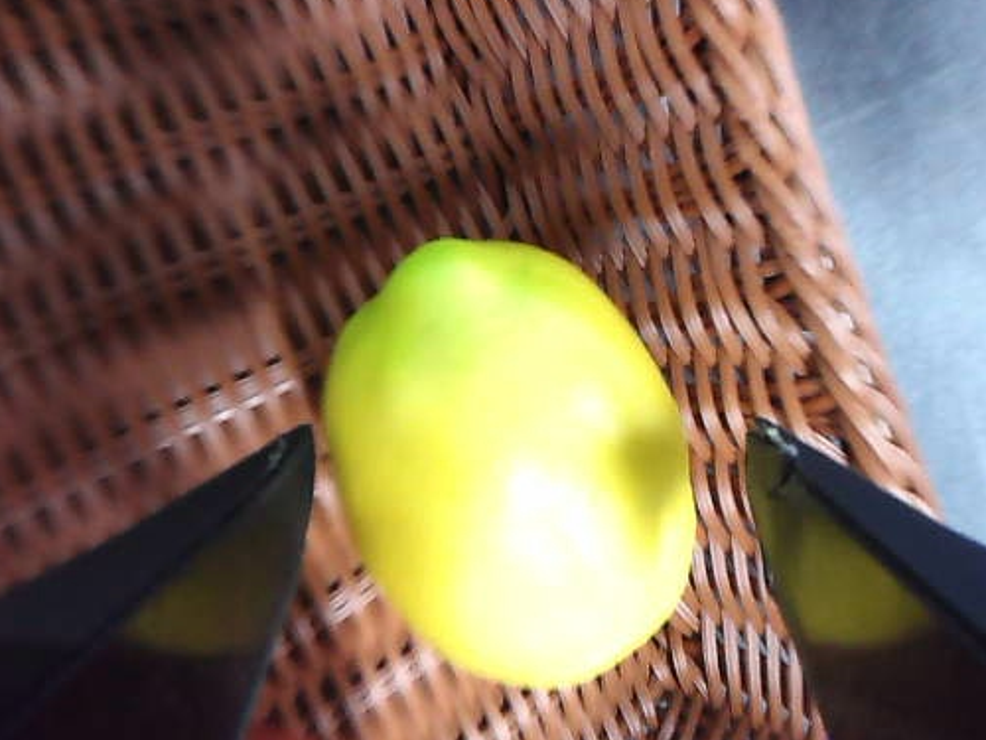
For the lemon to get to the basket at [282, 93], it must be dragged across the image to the left.
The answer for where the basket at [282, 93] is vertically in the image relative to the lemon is up.
